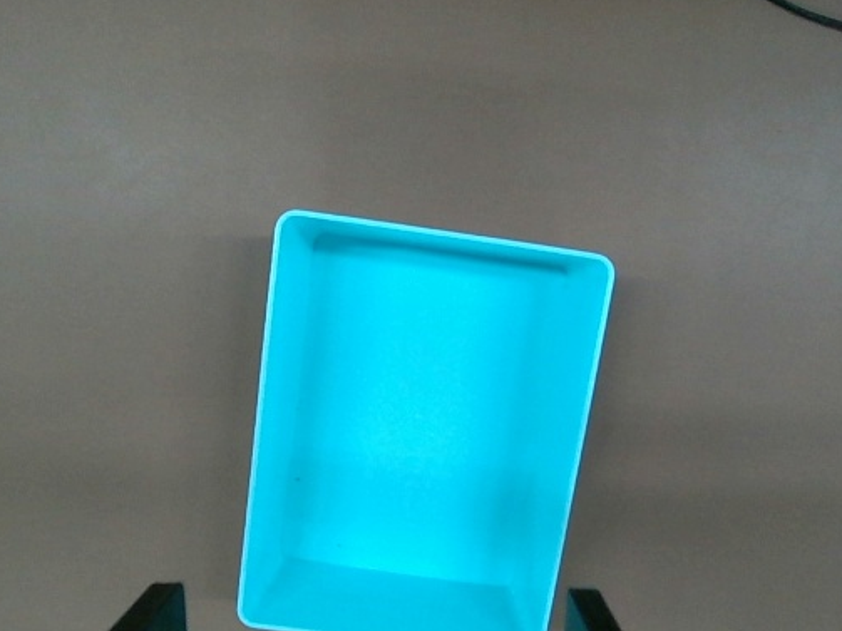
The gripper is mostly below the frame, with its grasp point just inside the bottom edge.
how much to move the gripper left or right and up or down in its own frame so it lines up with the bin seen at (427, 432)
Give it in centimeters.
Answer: right 1.7cm, then down 4.5cm
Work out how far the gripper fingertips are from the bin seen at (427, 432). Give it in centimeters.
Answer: 40.3cm
